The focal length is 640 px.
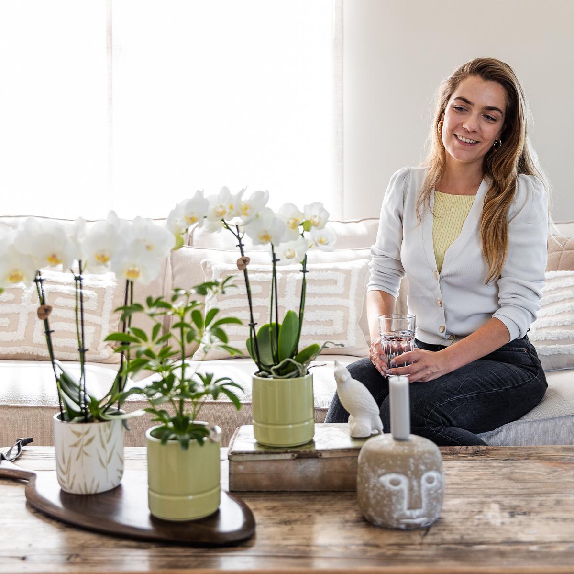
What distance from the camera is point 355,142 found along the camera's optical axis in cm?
311

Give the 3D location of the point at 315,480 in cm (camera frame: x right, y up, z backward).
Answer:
(5, -32, -107)

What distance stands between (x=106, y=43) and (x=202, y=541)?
277 centimetres

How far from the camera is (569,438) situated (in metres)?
1.73

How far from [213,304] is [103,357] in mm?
431

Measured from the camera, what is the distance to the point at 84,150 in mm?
3115

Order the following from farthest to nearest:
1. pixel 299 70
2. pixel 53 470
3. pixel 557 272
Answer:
pixel 299 70 → pixel 557 272 → pixel 53 470

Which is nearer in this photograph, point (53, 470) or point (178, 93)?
point (53, 470)

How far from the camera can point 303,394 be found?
105 cm

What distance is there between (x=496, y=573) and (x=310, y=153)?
2510 millimetres

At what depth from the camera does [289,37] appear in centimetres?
305

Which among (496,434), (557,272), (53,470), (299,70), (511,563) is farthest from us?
(299,70)

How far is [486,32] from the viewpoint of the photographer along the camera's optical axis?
2.99 metres

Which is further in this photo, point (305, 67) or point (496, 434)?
point (305, 67)

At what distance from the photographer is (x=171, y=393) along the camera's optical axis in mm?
902

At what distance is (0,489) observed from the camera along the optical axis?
3.60 ft

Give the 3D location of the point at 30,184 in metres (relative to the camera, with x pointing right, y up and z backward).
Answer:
(-1.25, 0.50, -3.14)

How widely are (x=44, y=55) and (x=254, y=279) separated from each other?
1.73 m

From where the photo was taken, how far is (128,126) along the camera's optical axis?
122 inches

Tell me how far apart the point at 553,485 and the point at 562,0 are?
263 centimetres

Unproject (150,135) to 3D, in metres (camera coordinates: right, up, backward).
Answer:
(-0.66, 0.73, -3.09)

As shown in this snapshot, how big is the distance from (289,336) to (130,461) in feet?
1.36

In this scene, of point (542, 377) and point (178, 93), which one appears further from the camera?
point (178, 93)
